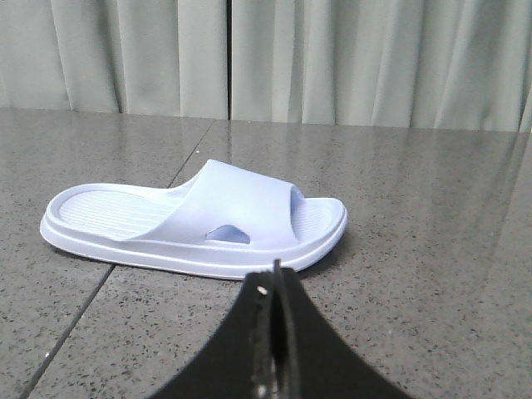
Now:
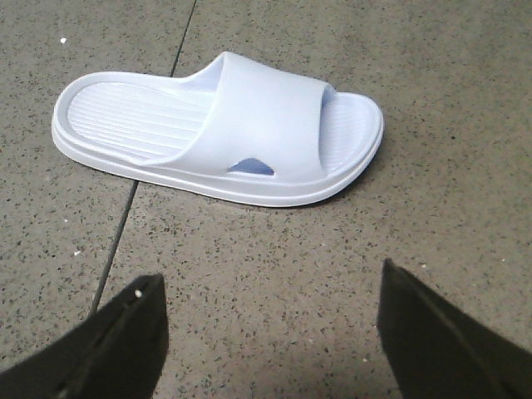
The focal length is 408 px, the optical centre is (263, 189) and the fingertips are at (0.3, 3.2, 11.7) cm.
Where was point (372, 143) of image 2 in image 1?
[339, 222]
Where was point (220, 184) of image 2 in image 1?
[197, 254]
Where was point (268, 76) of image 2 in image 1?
[244, 173]
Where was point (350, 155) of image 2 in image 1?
[320, 232]
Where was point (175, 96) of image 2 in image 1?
[161, 203]
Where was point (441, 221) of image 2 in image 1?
[417, 291]
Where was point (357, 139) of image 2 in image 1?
[326, 223]
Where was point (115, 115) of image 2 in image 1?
[103, 212]
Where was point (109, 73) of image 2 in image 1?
[103, 184]
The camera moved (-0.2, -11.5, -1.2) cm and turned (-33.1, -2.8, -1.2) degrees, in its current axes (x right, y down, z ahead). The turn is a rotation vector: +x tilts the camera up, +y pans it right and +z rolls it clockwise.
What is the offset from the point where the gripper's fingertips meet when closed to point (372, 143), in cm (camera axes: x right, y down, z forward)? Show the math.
Same point in image 1: (339, 222)
Lens distortion: small
With the camera's turn undone = (339, 222) rotated by (33.1, 2.8, 1.2) degrees = (374, -31)
Parallax in y = -31 − 143 = -174 px
Pixels from centre = -31 − 189 = -220 px
Depth = (focal length × move down − pixels from centre × move ahead) / parallax = (408 × (-11.5) − (-220) × (-1.2)) / (-174) = (-4692 − 264) / (-174) = -4956 / (-174) = 28.5 cm
Right of the camera = (x − centre x) × depth / focal length = (372 − 263) × 28.5 / 408 = 7.6 cm
Down from the camera = (y − centre y) × depth / focal length = (143 − 189) × 28.5 / 408 = -3.2 cm
Offset = (right, down, depth) − fingertips = (7.6, -3.2, 28.5) − (0.3, 3.2, 11.7) = (7.3, -6.4, 16.8) cm
Between the fingers? no
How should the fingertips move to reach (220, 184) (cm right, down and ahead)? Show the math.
Same point in image 1: (197, 254)
Lens distortion: small
With the camera's turn undone = (197, 254) rotated by (33.1, 2.8, 1.2) degrees = (215, 6)
Parallax in y = 6 − 184 = -178 px
Pixels from centre = 6 − 189 = -183 px
Depth = (focal length × move down − pixels from centre × move ahead) / parallax = (408 × (-11.5) − (-183) × (-1.2)) / (-178) = (-4692 − 219.6) / (-178) = -4911.6 / (-178) = 27.6 cm
Right of the camera = (x − centre x) × depth / focal length = (220 − 263) × 27.6 / 408 = -2.9 cm
Down from the camera = (y − centre y) × depth / focal length = (184 − 189) × 27.6 / 408 = -0.3 cm
Offset = (right, down, depth) − fingertips = (-2.9, -0.3, 27.6) − (0.3, 3.2, 11.7) = (-3.2, -3.5, 15.9) cm
Between the fingers? no
